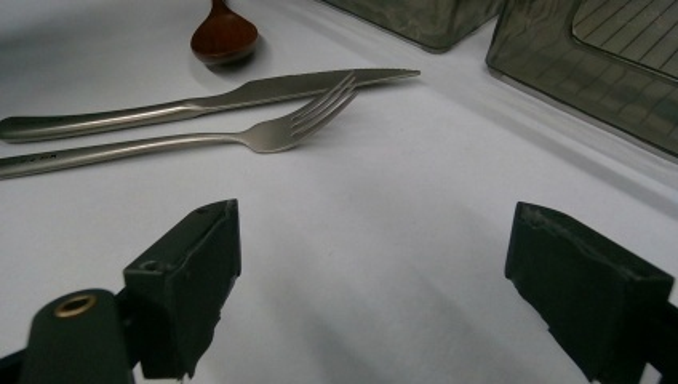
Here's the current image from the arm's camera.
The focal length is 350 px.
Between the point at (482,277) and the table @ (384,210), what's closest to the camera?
the point at (482,277)

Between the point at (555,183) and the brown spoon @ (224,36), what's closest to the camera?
the point at (555,183)

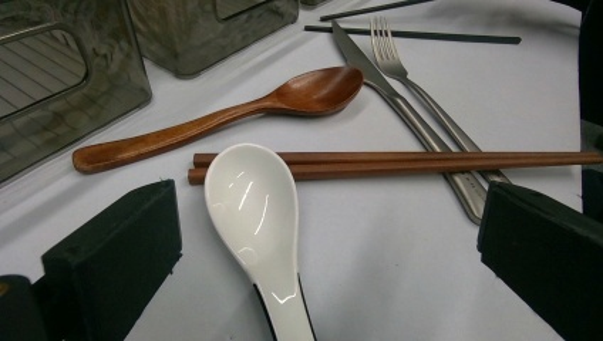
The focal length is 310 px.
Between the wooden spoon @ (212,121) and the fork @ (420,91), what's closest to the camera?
the wooden spoon

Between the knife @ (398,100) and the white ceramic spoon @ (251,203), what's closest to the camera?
the white ceramic spoon

